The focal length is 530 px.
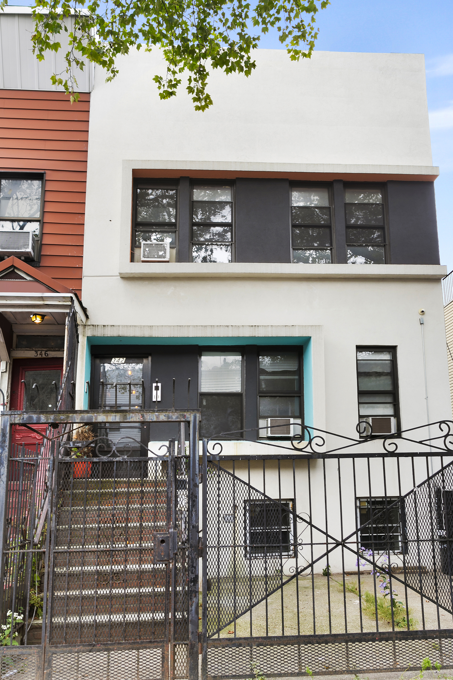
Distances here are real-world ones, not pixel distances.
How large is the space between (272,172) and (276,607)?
776cm

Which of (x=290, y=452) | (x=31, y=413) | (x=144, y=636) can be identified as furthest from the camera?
(x=290, y=452)

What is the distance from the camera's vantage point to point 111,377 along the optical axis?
10.4 m

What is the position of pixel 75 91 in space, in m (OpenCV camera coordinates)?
(-3.13, -5.12, 11.02)

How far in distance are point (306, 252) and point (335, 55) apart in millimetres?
4240

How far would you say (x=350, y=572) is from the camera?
9242 mm

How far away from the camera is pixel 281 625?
6.75m

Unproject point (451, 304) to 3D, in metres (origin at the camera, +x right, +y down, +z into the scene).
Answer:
(8.30, -1.30, 19.64)

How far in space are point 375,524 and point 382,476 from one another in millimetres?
933

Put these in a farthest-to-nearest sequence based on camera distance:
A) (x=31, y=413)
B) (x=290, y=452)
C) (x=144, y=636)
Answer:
(x=290, y=452) → (x=144, y=636) → (x=31, y=413)

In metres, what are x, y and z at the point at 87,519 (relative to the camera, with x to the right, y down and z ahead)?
(-1.63, 2.11, 6.27)

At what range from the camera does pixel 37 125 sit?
422 inches

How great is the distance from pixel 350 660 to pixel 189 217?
8095mm

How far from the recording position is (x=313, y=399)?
969cm

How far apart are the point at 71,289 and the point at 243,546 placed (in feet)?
19.6

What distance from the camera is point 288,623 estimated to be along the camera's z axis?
6.85 meters

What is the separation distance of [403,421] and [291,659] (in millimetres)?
6003

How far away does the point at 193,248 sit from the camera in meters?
10.8

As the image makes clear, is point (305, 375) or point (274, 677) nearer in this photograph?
point (274, 677)

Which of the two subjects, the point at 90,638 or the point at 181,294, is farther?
the point at 181,294

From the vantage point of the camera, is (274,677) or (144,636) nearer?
(274,677)

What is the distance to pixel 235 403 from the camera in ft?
34.3

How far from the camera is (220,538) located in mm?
5281
